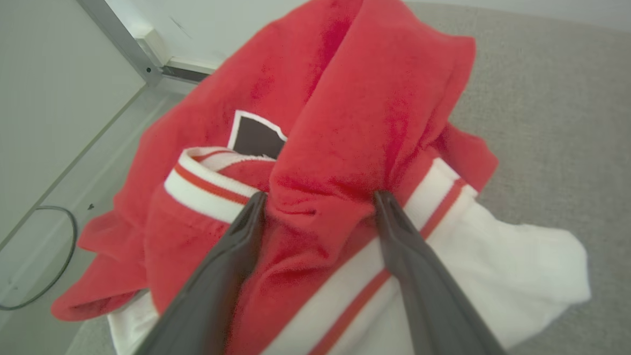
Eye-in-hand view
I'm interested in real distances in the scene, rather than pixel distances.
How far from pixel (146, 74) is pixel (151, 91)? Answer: approx. 54mm
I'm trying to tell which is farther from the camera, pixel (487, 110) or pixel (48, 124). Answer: pixel (48, 124)
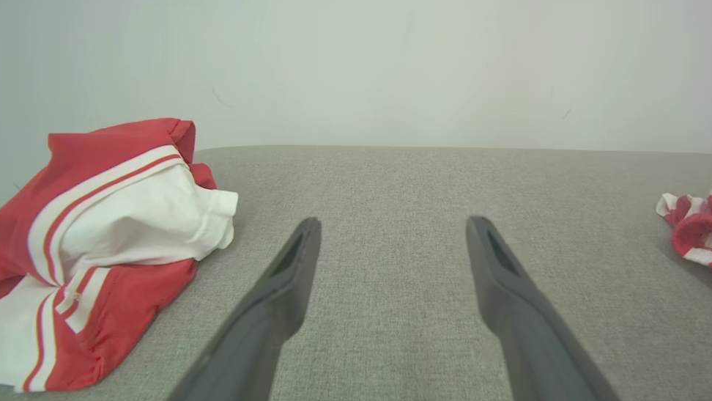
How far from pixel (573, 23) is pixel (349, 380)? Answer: approx. 598mm
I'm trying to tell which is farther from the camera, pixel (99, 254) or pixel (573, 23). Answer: pixel (573, 23)
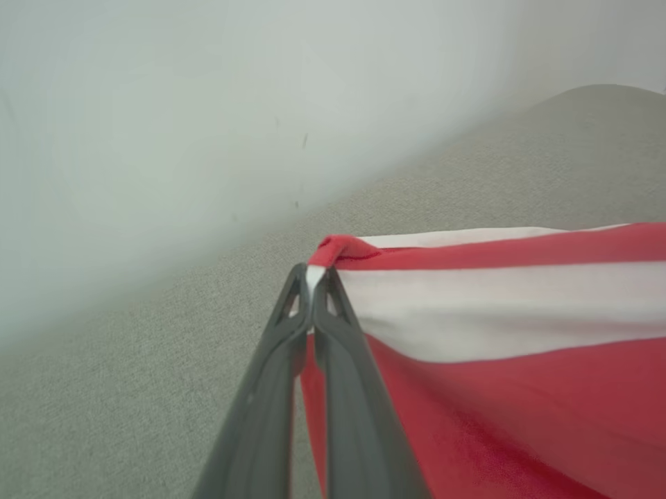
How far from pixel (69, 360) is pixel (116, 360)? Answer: approx. 42mm
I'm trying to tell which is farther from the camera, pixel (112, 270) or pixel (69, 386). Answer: pixel (112, 270)
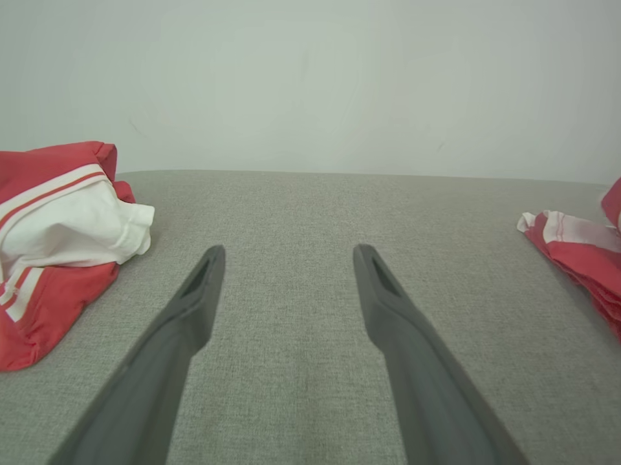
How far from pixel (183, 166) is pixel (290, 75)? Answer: approx. 272mm
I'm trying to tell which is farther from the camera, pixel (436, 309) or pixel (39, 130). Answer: pixel (39, 130)
